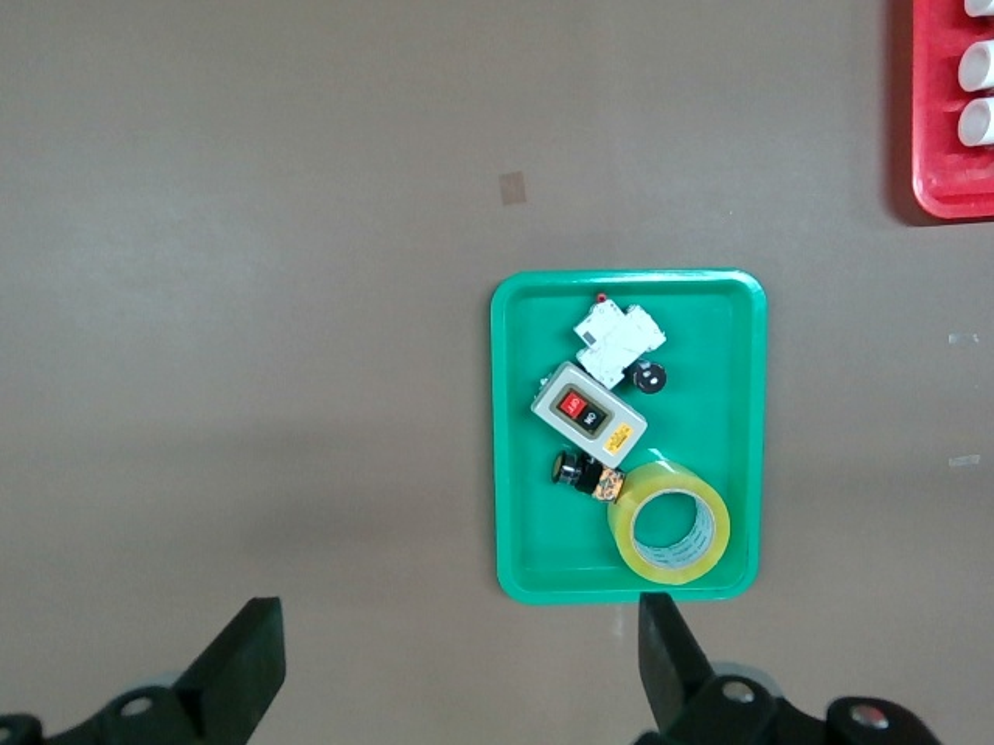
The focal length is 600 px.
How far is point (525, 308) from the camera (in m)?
0.59
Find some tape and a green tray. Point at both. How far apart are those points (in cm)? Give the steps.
Tape: pixel (691, 557), depth ~ 59.0 cm
Green tray: pixel (556, 551), depth ~ 62.9 cm
Gap in the image plane ~ 13.0 cm
Depth gap = 62.9 - 59.0 = 3.9 cm
Total distance = sqrt(gap in the image plane**2 + depth gap**2) = sqrt(13.0**2 + 3.9**2) = 13.6 cm
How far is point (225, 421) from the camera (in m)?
0.61
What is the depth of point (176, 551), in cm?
63.3
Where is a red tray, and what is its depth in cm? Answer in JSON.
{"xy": [951, 171], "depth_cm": 57.8}
